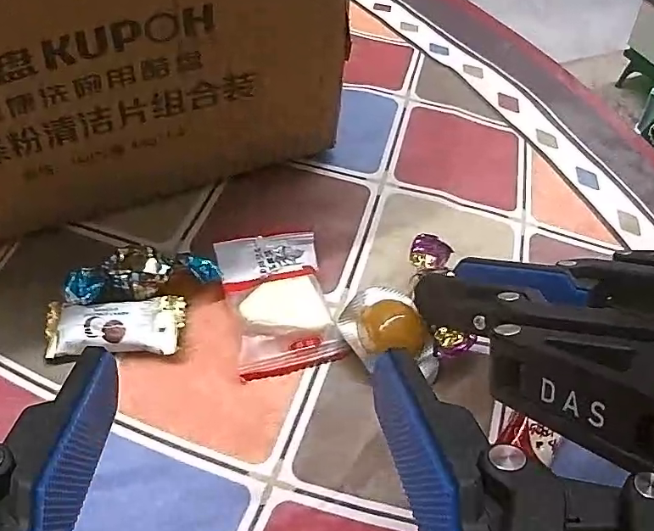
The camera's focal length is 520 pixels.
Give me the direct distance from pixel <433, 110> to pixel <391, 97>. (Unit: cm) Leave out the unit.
2.6
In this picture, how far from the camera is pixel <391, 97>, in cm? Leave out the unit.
30.3
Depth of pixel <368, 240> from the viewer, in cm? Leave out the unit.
23.5
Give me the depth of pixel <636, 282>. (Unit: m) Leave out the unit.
0.157
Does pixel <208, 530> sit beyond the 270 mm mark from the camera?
Nope.
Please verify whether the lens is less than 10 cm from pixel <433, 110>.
Nope.
